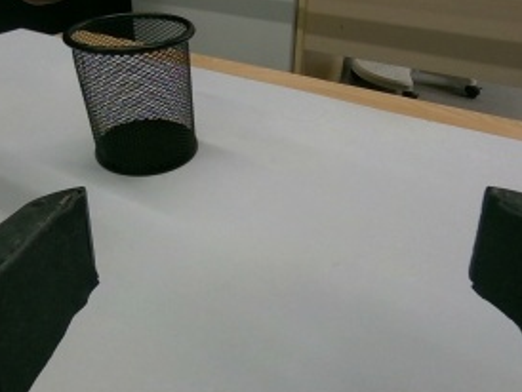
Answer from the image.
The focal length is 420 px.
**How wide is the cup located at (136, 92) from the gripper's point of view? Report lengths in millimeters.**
Approximately 75 mm.

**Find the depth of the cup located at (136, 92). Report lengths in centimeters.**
That's 28 cm.

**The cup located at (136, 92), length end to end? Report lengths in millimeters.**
My estimate is 125 mm.

